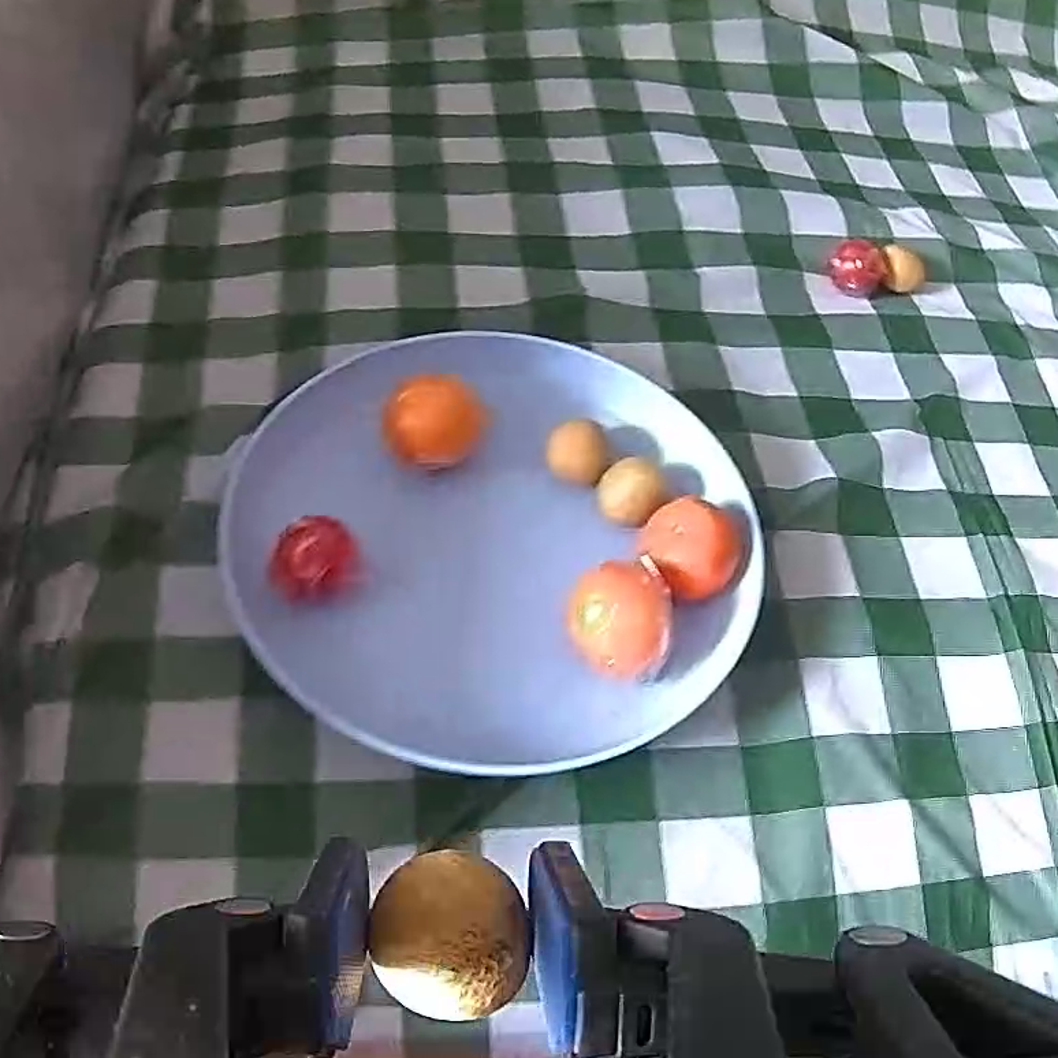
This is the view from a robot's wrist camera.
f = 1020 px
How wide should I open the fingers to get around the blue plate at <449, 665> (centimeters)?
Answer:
~19.6 centimeters
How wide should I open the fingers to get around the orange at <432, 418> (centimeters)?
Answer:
~3.7 centimeters
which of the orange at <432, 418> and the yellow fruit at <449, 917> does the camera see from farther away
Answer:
the orange
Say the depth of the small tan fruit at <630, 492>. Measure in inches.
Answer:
~14.8 inches
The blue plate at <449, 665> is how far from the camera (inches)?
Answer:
~13.9 inches
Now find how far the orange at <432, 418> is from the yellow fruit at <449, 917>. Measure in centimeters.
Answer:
~27.7 centimeters
